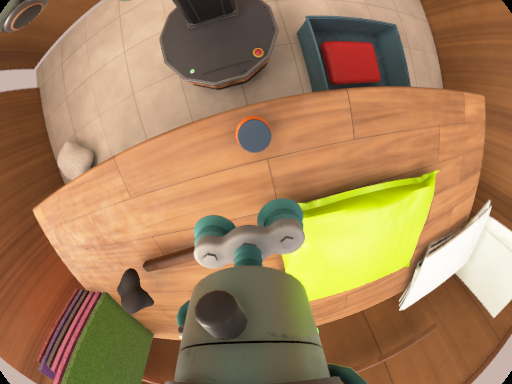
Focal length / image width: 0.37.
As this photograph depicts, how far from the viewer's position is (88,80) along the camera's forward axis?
0.806m

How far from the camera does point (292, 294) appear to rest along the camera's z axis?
0.057 metres

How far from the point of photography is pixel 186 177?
38.8 centimetres

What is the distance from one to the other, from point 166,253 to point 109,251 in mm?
236

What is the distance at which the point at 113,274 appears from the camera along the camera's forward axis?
0.522 m

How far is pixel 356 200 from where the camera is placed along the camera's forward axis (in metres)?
0.368

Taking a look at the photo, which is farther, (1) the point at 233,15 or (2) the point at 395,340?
(2) the point at 395,340

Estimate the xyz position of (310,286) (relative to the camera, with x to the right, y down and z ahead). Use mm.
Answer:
(145, 252, 444)

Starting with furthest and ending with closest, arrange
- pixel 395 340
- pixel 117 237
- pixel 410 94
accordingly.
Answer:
pixel 395 340, pixel 117 237, pixel 410 94

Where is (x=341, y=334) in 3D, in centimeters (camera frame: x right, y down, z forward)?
(56.6, 94.3, 90.3)

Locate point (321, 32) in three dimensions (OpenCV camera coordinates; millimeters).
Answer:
(400, -974, 808)

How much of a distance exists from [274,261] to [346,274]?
20.3 cm

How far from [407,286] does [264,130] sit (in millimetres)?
1058

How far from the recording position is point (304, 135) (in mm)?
363

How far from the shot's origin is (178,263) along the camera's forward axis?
1.483 ft

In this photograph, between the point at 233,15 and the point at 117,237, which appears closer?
the point at 117,237

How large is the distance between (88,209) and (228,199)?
1.463 feet

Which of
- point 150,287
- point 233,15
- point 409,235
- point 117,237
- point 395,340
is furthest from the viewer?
point 395,340

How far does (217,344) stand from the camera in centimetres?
3.7

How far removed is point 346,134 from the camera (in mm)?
363

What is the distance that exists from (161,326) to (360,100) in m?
1.168

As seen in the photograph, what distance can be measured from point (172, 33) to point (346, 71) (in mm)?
953

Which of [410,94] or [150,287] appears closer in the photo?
[410,94]
